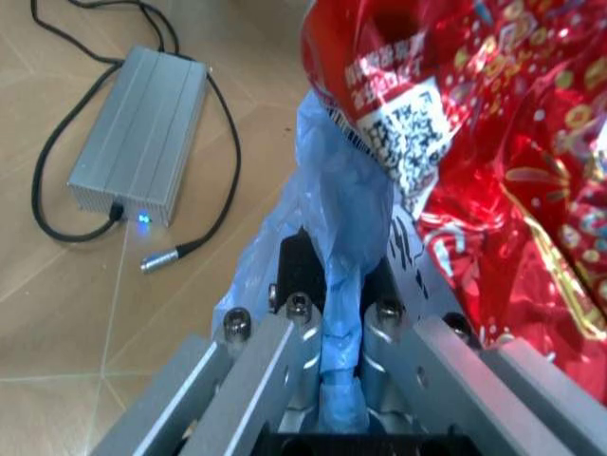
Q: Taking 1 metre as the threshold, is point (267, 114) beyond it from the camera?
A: No.
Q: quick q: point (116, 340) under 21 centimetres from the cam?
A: No.
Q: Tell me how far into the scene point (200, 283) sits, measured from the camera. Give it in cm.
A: Around 45.2 centimetres.
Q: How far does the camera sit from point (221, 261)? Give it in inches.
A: Around 18.6 inches.
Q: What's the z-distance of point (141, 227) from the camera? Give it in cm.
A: Around 46.6 centimetres.
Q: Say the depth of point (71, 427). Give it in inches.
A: Around 13.7 inches.
